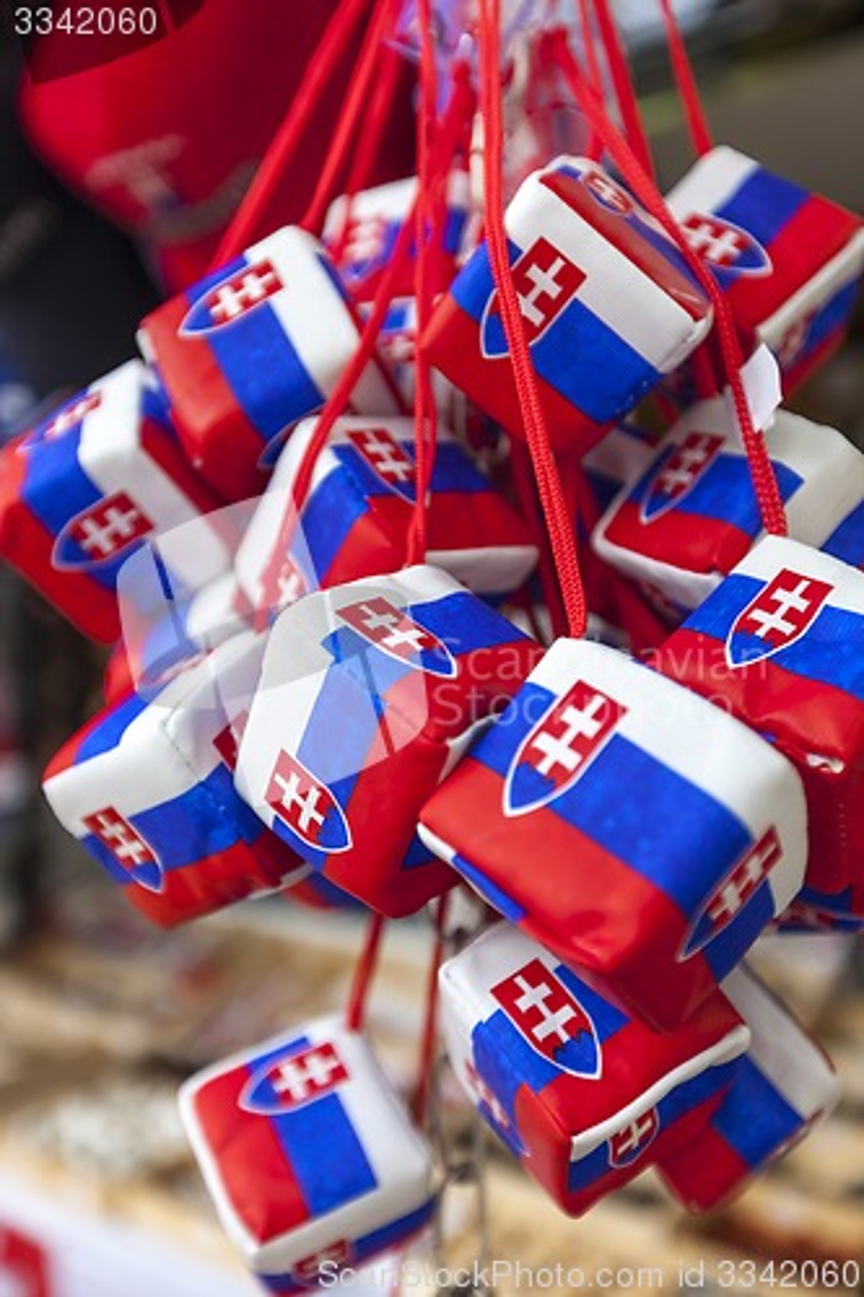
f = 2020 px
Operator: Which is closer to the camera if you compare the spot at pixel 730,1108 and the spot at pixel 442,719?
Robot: spot at pixel 442,719
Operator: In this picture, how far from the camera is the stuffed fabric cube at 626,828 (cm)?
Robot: 35.4
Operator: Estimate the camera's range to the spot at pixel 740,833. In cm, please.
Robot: 35.3
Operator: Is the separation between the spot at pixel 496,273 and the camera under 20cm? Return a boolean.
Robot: False
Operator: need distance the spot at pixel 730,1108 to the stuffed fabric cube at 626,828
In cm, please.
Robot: 12.0
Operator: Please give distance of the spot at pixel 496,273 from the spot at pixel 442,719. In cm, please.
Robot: 8.7
